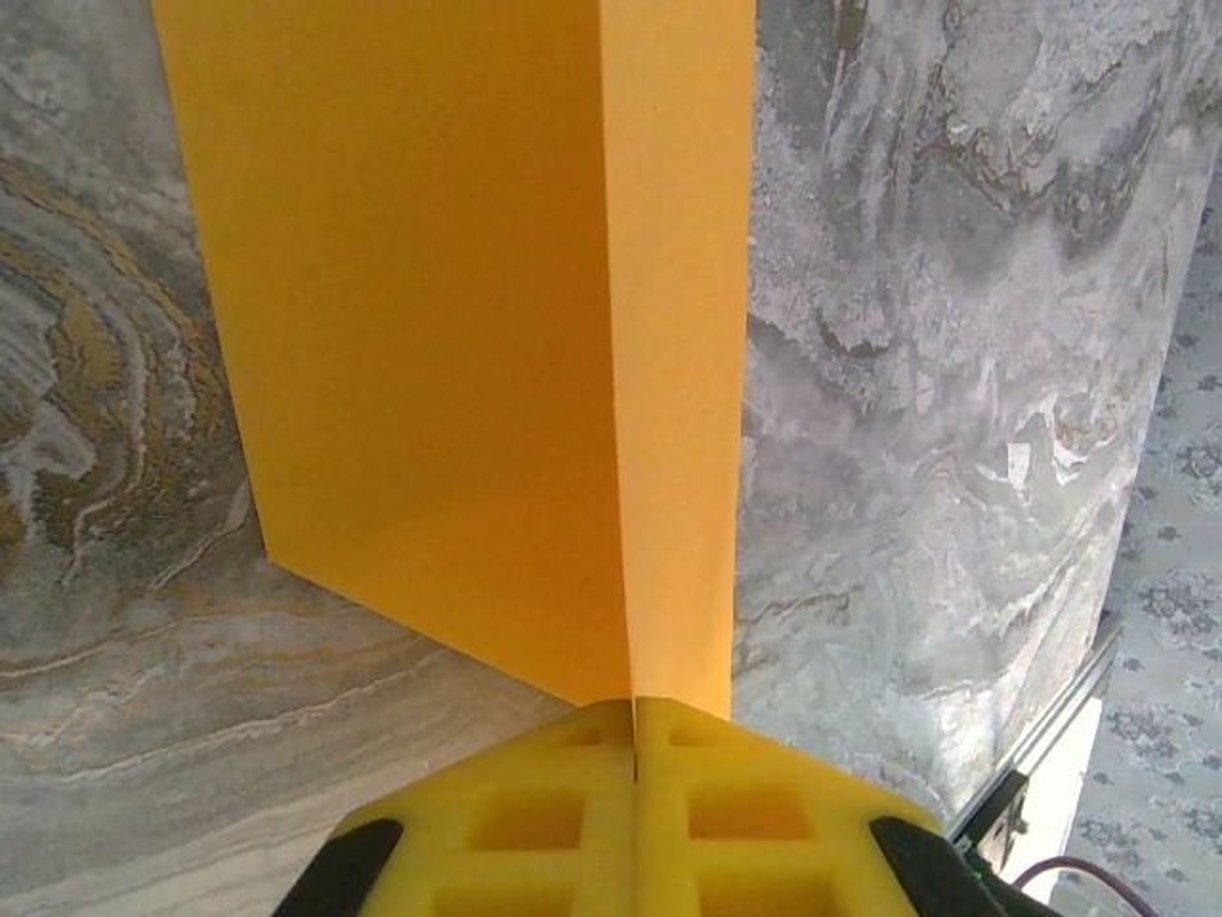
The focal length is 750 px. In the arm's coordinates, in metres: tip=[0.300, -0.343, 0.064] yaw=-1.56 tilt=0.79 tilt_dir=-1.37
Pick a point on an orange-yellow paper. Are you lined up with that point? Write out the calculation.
Orange-yellow paper: pixel (472, 205)
Going straight down, the gripper lands at: (431, 608)
Gap right in the image ≈ -0.012 m (measured parallel to the ground, though from here the point appears right of the landing spot)
Gap up in the image ≈ 0.063 m
Image right, in the arm's axes = (cos(yaw), sin(yaw)) = (cos(-1.56), sin(-1.56)) = (0.011, -1.000)
Image up, in the arm's axes = (-sin(yaw), cos(yaw)) = (1.000, 0.011)
Move = gap right * image right + gap up * image up = -0.012 * (0.011, -1.000) + 0.063 * (1.000, 0.011) = (0.063, 0.013) m
Target = tip + move = (0.300, -0.343) + (0.063, 0.013) = (0.363, -0.330) m
Distance to move = sqrt(0.063^2 + 0.013^2) = 0.064 m
Lined up (within 0.02 m)? 0.064 >= 0.02, so no
